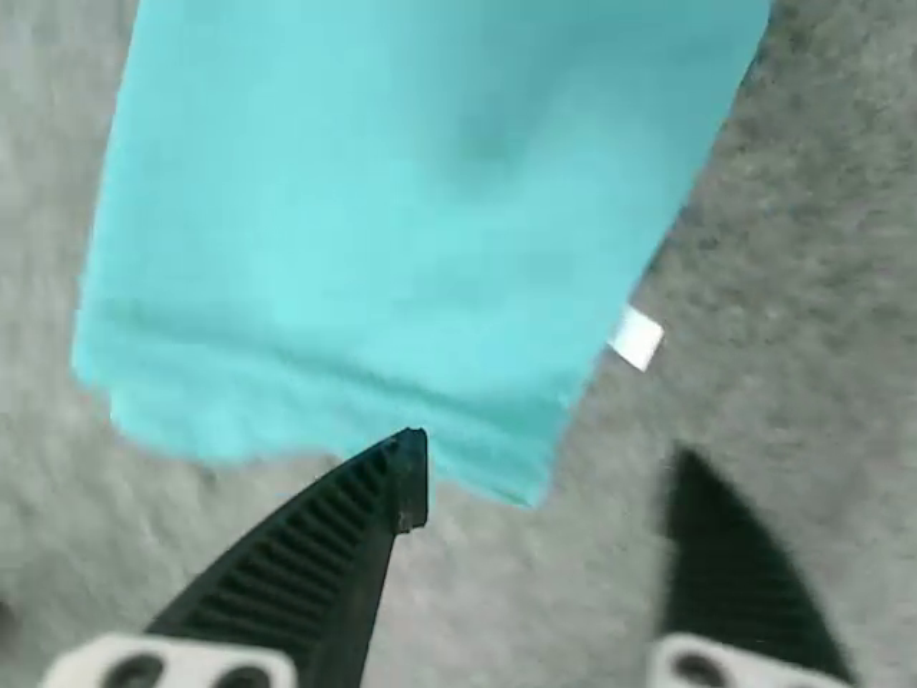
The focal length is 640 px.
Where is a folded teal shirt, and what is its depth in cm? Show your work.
Location: (417, 215)
Edges: (102, 179), (652, 253)
Size in the image = sqrt((652 - 102)^2 + (253 - 179)^2) = 555 px
Real size: about 16.9 cm
Depth = focal length * real size / size in the image = 640 * 16.9 / 555 = 19.5 cm
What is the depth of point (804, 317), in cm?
20.1
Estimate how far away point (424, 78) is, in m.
0.184
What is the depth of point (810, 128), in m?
0.182
